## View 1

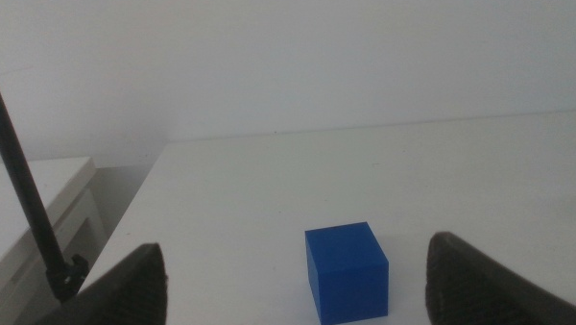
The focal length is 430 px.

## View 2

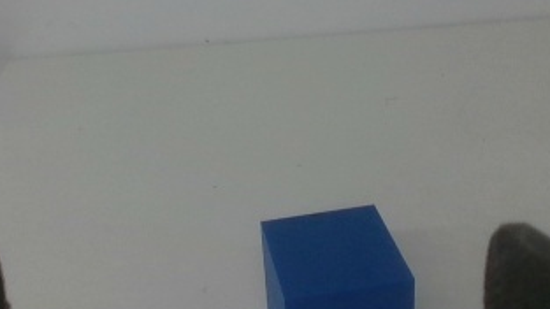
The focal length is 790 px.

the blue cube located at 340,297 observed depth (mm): 298
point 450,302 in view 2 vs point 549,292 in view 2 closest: point 549,292 in view 2
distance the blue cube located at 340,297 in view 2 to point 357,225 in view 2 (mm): 40
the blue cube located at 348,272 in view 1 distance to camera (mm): 292
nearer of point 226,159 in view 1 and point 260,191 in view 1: point 260,191 in view 1
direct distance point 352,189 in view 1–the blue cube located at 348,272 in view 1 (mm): 205
